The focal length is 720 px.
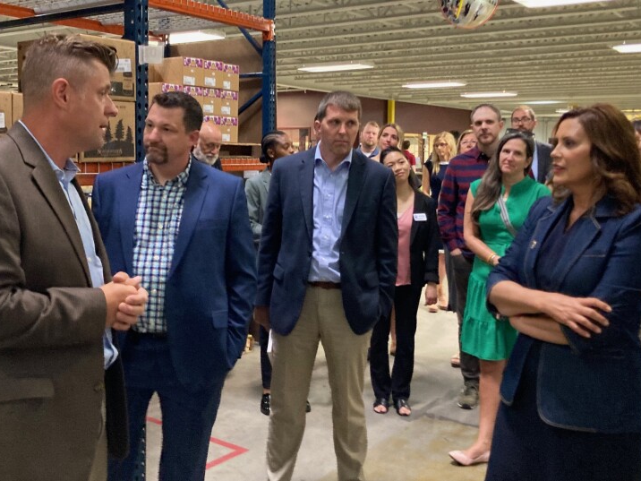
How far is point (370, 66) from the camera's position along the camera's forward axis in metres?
17.7

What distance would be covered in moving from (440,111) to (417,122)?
185 centimetres

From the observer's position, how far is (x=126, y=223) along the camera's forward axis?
248cm

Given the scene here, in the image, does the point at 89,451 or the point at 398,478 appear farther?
the point at 398,478

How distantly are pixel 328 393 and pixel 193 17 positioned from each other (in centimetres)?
272

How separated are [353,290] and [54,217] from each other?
176 cm

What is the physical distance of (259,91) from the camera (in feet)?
17.7

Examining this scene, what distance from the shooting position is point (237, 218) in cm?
263

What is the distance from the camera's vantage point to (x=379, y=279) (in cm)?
330

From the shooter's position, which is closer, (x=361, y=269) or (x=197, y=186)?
(x=197, y=186)

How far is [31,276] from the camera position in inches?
59.7

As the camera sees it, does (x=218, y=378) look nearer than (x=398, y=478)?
Yes

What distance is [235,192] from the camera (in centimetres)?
264

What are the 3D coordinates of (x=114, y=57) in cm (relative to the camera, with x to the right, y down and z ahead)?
(-50, -45, 175)

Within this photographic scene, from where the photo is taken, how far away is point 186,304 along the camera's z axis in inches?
96.2

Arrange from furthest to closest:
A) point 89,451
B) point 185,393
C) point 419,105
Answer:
point 419,105 → point 185,393 → point 89,451

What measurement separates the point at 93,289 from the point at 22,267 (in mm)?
155

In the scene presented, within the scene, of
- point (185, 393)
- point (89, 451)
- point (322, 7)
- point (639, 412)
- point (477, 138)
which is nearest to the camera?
point (89, 451)

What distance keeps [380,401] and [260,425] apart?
2.78 feet

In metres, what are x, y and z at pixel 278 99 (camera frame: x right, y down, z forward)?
(-1.34, -4.50, 23.16)

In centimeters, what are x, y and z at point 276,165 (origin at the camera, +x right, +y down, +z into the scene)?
(-20, -35, 332)

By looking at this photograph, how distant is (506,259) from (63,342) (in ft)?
4.98

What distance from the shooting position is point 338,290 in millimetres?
3201
